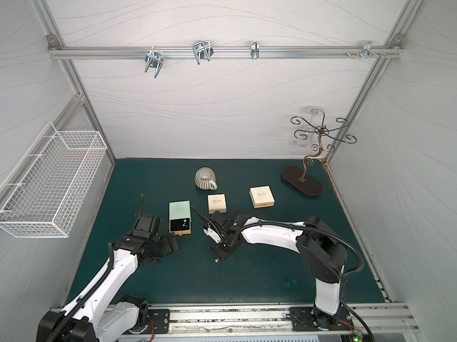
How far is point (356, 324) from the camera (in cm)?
74.7
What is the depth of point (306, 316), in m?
0.753
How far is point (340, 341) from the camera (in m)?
0.716
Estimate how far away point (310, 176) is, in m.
1.168
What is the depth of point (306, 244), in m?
0.485
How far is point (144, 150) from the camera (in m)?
1.226
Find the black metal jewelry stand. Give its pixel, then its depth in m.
(296, 177), 1.136 m
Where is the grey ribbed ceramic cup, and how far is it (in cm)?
(203, 175), 105.8 cm
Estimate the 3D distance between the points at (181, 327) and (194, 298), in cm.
9.5
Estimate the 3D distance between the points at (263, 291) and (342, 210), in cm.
55.0
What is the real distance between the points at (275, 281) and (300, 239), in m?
0.418
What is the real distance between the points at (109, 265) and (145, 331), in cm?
36.5
